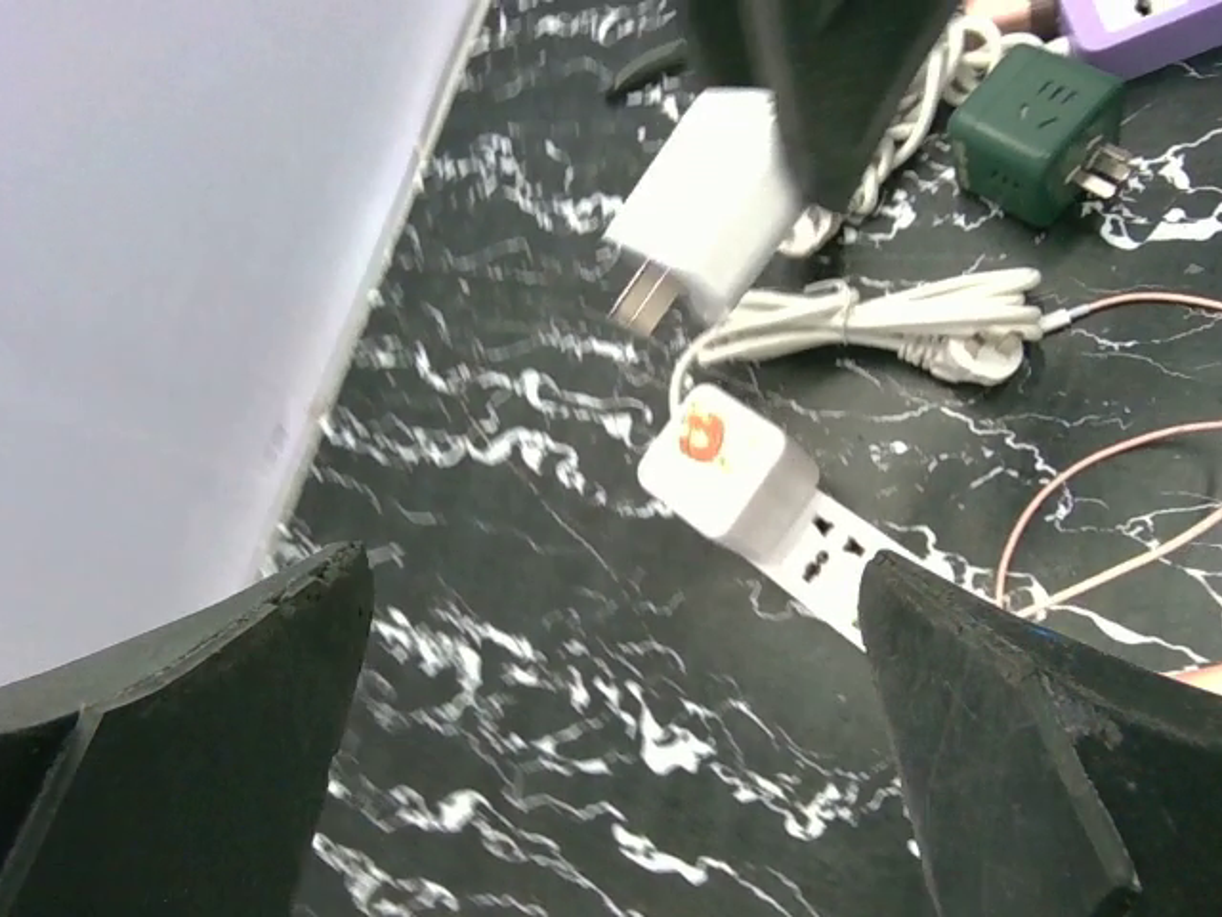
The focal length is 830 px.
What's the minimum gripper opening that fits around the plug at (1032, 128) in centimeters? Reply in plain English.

A grasp on the plug at (1032, 128) requires a jaw opening of about 8.3 centimetres.

